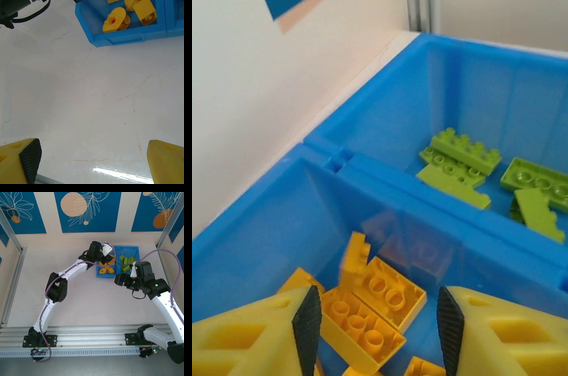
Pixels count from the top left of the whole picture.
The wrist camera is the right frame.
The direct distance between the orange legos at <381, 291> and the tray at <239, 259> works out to 10 cm.
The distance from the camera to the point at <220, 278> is 18 cm.
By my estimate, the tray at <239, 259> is 19 cm from the camera.
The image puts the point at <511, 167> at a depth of 28 cm.
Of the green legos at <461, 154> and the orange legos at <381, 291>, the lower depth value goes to the orange legos.
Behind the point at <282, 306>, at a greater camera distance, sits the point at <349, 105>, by 15 cm.
